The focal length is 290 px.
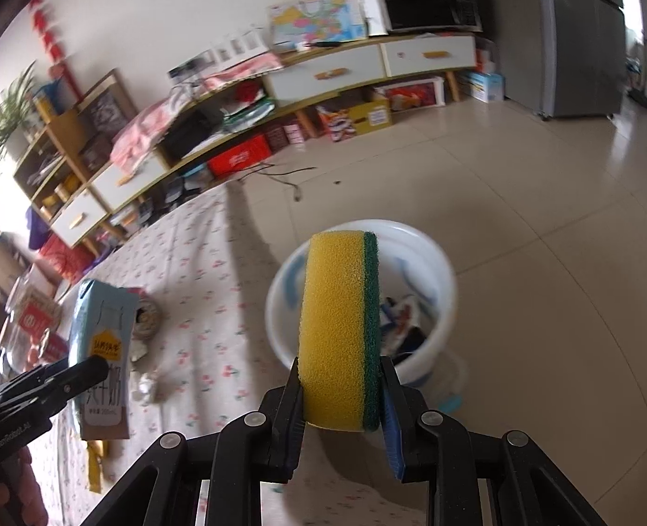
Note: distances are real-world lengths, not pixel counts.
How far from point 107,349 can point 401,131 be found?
1.192 metres

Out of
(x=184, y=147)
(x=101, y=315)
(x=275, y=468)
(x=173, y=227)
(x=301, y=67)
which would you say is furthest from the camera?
(x=184, y=147)

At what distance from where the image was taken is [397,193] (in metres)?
0.817

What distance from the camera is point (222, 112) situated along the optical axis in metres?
1.114

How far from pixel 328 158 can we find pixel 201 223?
758 millimetres

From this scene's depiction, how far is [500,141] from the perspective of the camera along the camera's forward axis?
0.872 metres

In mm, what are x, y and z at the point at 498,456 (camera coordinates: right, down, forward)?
(48, 52, 54)

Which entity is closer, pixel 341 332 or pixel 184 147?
pixel 341 332

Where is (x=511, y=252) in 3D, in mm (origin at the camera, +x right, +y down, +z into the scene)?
(446, -37, 578)

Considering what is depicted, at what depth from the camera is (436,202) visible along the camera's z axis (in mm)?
749

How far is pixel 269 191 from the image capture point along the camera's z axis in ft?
3.368

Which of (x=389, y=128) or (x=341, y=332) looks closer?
(x=341, y=332)

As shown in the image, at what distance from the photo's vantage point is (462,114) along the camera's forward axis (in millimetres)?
1077

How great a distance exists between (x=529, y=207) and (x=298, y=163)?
851 millimetres

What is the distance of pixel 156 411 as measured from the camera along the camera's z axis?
22.9 centimetres

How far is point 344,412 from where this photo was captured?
0.298ft

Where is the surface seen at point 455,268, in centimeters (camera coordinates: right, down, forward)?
(29.6, 0.9, 59.8)

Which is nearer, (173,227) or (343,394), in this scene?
(343,394)

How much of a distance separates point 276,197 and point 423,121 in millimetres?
712

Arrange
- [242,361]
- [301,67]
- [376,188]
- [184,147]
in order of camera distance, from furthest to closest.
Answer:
1. [184,147]
2. [301,67]
3. [376,188]
4. [242,361]

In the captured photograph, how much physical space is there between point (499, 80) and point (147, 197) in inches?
71.39

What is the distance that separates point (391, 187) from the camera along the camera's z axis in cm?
84.2

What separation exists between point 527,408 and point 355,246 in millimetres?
500
